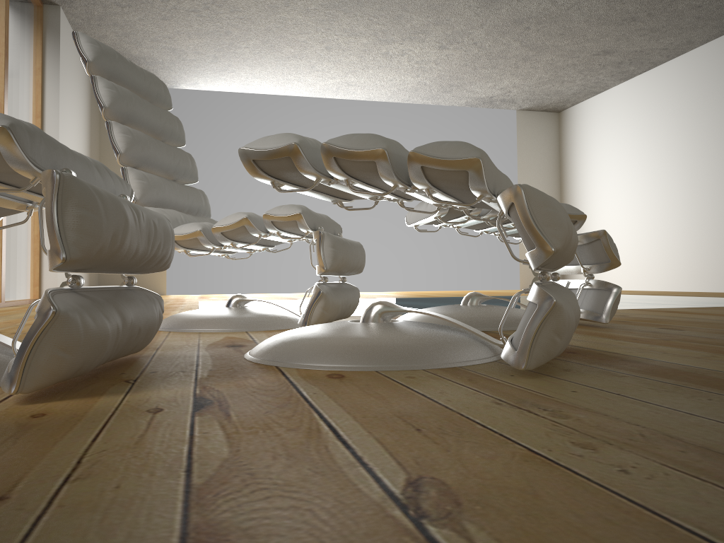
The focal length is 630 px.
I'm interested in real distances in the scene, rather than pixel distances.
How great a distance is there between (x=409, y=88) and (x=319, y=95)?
112 cm

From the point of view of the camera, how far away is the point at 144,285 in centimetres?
725

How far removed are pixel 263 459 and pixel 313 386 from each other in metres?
0.37

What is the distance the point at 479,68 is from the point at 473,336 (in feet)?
20.0

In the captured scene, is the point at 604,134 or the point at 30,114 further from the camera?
the point at 604,134

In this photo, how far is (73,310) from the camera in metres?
0.84

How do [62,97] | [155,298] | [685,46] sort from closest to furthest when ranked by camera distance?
[155,298]
[62,97]
[685,46]

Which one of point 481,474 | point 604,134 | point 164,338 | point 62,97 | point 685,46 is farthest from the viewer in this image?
point 604,134

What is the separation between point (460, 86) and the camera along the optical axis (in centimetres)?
748

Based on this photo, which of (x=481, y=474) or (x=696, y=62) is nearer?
(x=481, y=474)

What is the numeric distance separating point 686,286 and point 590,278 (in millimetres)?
5117

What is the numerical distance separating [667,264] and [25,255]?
6.12 meters

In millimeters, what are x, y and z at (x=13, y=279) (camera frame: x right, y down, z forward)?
(-2449, 189, 4400)

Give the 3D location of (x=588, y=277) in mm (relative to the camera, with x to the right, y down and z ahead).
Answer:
(734, 80, 2030)

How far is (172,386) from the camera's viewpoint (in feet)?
3.03

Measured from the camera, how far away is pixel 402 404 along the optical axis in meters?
0.78

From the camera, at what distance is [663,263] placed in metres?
6.75

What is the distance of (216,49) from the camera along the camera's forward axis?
6.19 meters

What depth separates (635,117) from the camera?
717 centimetres

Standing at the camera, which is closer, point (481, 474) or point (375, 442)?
point (481, 474)

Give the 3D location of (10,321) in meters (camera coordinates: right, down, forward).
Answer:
(-1.44, 0.28, 2.56)

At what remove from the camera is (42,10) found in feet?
16.9

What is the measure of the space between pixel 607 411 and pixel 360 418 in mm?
286
